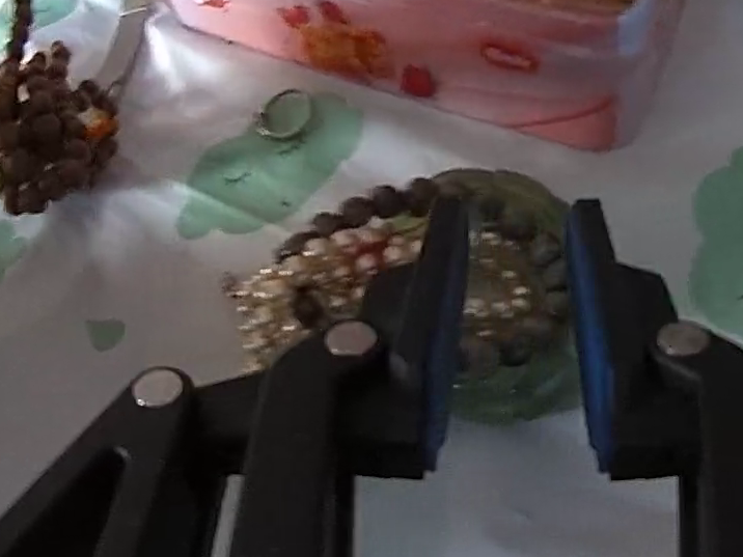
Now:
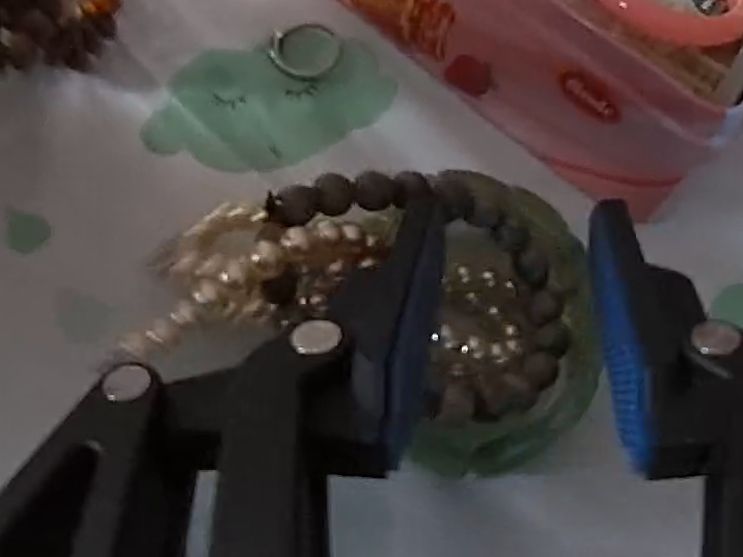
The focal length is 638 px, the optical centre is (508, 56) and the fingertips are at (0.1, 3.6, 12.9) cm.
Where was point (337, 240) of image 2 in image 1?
[352, 243]
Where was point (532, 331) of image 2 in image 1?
[538, 273]
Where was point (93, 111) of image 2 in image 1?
[133, 226]
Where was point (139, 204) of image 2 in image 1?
[187, 283]
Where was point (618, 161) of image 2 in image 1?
[560, 101]
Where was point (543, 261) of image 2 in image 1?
[528, 219]
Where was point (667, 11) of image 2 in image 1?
out of view
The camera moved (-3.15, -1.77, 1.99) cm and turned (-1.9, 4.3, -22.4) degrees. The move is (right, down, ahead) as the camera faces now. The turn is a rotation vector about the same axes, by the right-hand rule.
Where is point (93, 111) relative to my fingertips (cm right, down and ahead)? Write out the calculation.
Same point in image 1: (133, 226)
Lens distortion: too large to triangulate
Depth ~ 14.0 cm
Right of the camera ~ -10.8 cm
Down from the camera ~ 1.4 cm
From the fingertips = (right, down, depth) - fingertips = (-10.8, 1.4, 14.0) - (0.1, 3.6, 12.9) = (-10.9, -2.2, 1.1) cm
Between the fingers? no
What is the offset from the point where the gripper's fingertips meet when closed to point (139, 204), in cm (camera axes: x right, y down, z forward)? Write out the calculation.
Same point in image 1: (187, 283)
Lens distortion: too large to triangulate
Depth ~ 12.9 cm
Right of the camera ~ -8.7 cm
Down from the camera ~ 3.5 cm
From the fingertips = (right, down, depth) - fingertips = (-8.7, 3.5, 12.9) - (0.1, 3.6, 12.9) = (-8.8, -0.1, 0.0) cm
Between the fingers? no
